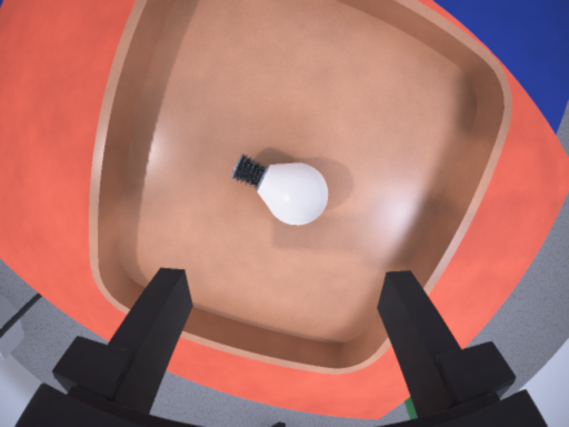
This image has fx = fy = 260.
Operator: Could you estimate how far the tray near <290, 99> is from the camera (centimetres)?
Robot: 12.1 cm
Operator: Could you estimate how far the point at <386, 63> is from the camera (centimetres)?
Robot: 11.3 cm
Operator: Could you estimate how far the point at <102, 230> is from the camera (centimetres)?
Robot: 12.5 cm
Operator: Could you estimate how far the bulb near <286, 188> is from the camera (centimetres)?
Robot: 10.9 cm
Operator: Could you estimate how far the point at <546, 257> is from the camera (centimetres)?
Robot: 117.4 cm
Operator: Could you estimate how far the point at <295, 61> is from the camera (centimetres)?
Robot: 11.4 cm
